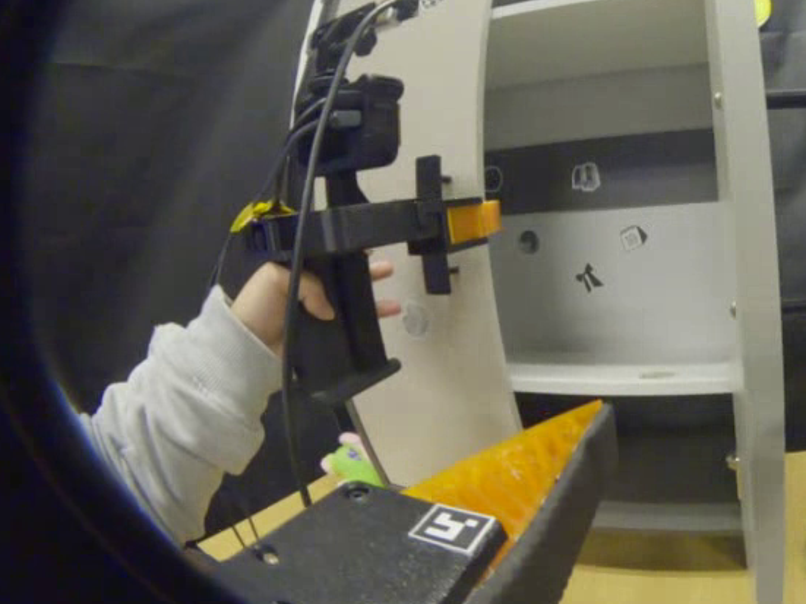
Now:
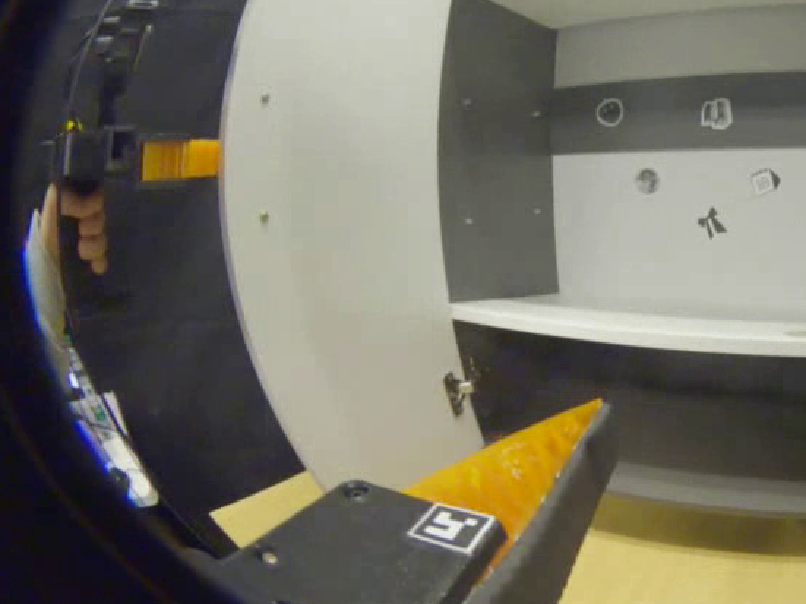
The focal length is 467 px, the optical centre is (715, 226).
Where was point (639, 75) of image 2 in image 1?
[515, 142]
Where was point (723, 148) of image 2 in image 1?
[595, 208]
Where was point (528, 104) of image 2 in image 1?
hidden
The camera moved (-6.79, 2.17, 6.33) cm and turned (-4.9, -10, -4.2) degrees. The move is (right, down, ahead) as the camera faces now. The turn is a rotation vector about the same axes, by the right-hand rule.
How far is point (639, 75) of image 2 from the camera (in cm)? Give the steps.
Match in image 1: (515, 142)
Lens distortion: too large to triangulate
Estimated depth ≈ 61.8 cm
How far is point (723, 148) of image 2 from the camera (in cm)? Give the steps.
Match in image 1: (595, 208)
Lens distortion: too large to triangulate
Estimated depth ≈ 60.9 cm
